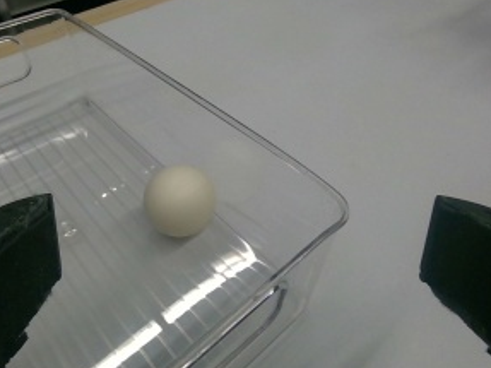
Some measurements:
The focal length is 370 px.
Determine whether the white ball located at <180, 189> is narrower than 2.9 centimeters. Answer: nope
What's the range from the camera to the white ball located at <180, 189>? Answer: approximately 20.1 centimeters
